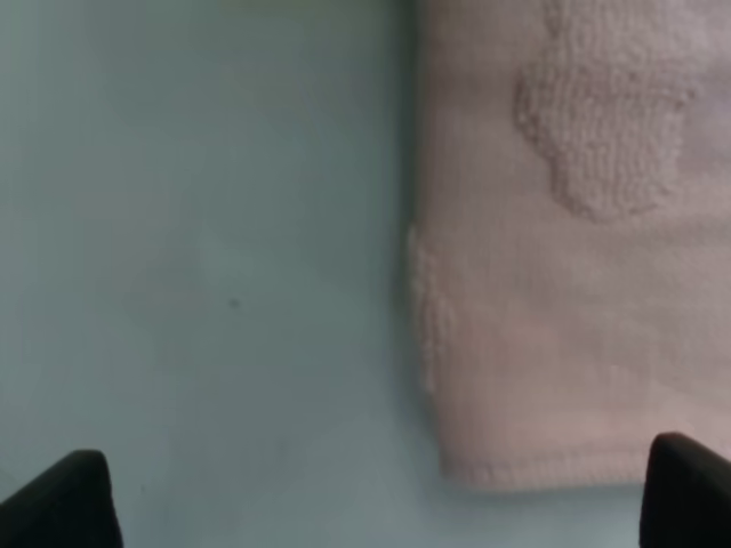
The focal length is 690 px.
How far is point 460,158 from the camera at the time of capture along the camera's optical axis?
0.137 metres

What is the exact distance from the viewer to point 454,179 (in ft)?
0.454

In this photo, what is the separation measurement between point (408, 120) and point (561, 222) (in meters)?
0.037

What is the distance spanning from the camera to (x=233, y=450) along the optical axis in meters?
0.171

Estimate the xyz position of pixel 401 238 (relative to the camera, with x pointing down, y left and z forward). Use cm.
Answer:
(-0.8, -0.7, 15.0)

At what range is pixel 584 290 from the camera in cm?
14.4

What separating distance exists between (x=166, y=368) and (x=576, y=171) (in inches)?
4.01

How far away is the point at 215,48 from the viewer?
141mm

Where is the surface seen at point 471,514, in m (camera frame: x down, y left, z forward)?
(0.057, -0.025, 0.168)

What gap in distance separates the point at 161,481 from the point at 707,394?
0.130 meters

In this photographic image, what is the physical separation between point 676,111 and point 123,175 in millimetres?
113

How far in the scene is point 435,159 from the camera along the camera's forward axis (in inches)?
5.44

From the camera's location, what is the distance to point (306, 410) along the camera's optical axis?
0.165 meters

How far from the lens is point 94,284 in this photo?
16.0 centimetres

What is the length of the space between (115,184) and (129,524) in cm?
8.8

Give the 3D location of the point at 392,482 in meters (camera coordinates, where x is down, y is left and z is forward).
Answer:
(0.049, -0.006, 0.168)

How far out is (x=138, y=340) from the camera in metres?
0.164
